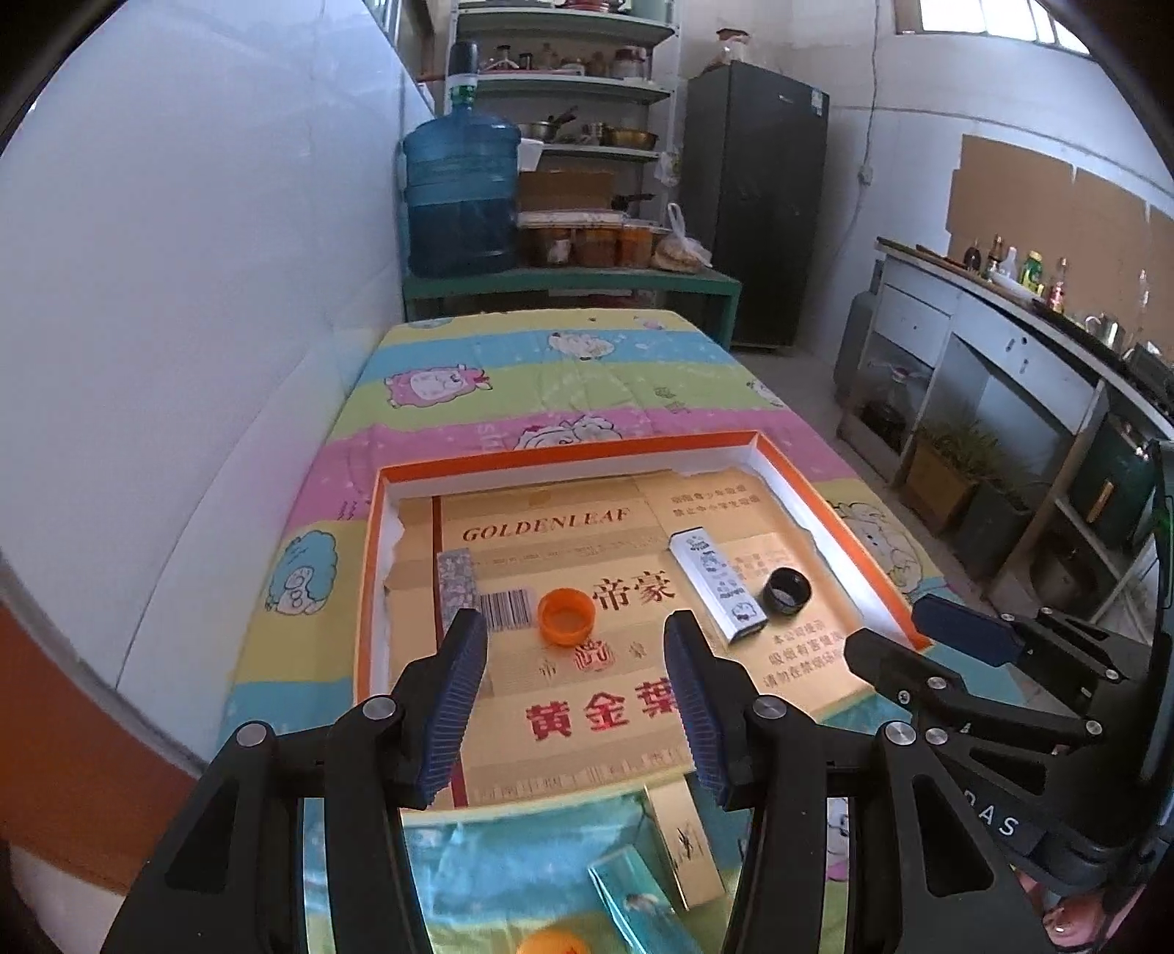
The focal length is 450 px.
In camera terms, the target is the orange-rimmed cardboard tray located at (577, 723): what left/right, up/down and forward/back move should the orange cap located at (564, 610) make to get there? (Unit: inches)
0.3 inches right; 1.8 inches down; 1.7 inches back.
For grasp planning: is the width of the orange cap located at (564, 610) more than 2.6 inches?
Nope.
